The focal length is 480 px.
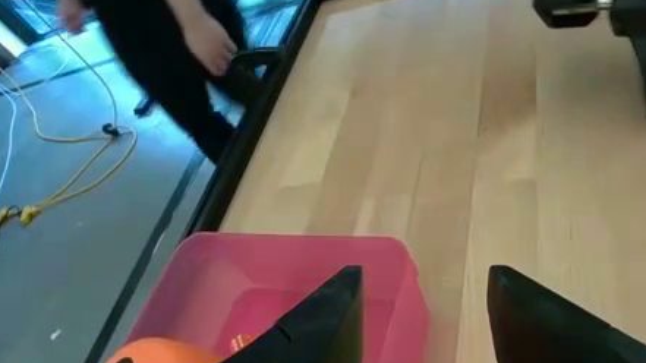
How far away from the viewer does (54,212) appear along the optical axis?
2.49 metres

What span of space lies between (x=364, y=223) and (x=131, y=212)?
1996 mm

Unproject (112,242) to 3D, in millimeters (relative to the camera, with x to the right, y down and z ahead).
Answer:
(-887, 261, 2110)

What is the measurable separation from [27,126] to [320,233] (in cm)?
360.4

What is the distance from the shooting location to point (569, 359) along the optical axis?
64mm

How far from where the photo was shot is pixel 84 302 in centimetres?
192.7

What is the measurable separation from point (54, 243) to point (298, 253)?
91.11 inches

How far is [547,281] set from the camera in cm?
28.7

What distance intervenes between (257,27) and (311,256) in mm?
2695

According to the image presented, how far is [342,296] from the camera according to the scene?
8.7 cm

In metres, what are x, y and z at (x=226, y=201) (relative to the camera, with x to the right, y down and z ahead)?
(-0.094, 0.020, 0.483)

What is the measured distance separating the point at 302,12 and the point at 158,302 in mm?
452

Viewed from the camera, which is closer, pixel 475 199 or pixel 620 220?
pixel 620 220

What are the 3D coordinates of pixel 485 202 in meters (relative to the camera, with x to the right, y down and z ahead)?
(0.124, 0.016, 0.350)

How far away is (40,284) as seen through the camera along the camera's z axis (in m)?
2.14

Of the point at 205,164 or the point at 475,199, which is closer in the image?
the point at 475,199

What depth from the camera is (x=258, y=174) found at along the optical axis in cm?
49.9

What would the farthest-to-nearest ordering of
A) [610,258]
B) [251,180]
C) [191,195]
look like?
[191,195] > [251,180] > [610,258]

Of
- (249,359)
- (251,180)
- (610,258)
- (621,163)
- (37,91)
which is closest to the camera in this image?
(249,359)

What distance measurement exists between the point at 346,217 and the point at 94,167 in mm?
2514

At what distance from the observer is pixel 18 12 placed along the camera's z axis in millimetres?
3766

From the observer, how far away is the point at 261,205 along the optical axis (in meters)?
0.47

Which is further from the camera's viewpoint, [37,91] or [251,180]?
[37,91]
